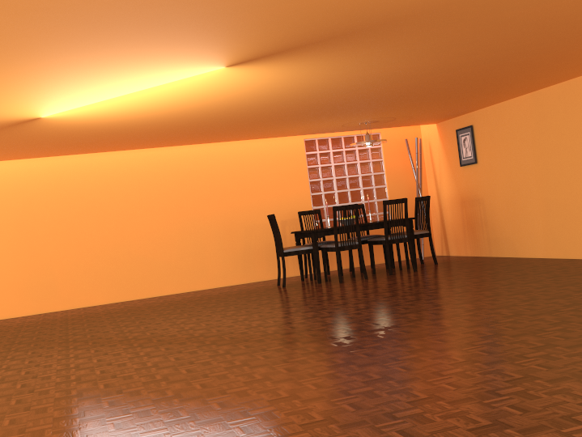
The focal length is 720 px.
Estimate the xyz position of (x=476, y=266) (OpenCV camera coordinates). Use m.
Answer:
(1.92, 0.50, 7.46)

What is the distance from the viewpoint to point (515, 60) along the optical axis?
17.9ft

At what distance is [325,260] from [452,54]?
4093mm

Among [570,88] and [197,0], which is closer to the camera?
[197,0]

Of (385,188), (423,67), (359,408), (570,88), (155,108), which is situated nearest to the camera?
(359,408)

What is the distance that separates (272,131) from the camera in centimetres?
797

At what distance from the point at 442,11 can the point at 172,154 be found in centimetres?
535

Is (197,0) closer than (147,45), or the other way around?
(197,0)

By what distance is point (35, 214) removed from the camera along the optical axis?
8146mm

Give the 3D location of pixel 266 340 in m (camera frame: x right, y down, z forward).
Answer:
(-0.15, 0.75, 4.43)

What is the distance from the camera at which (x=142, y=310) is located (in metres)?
7.15

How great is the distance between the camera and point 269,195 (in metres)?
8.98

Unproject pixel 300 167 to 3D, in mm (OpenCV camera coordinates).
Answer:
(123, -653, 9124)

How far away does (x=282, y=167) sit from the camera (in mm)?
9055

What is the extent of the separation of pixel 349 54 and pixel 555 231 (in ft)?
12.3

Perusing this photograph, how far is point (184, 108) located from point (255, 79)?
1.00 metres

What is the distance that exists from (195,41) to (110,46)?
438mm

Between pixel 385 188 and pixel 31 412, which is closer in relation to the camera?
pixel 31 412

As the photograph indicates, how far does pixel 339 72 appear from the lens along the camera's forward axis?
16.7ft

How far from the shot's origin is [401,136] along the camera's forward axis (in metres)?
9.56

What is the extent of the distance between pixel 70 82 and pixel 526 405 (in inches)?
127

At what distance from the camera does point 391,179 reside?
9.50 meters

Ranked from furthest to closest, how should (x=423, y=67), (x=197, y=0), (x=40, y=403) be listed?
1. (x=423, y=67)
2. (x=40, y=403)
3. (x=197, y=0)
